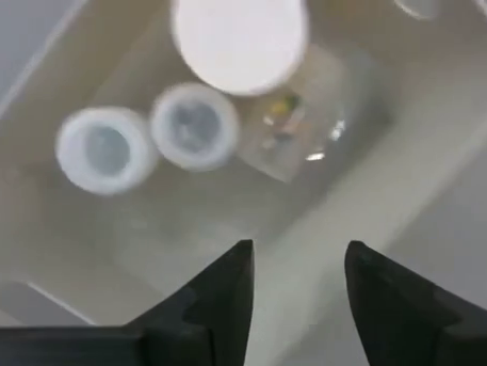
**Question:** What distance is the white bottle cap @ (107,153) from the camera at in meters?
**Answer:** 0.133 meters

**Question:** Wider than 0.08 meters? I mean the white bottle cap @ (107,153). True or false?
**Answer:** false

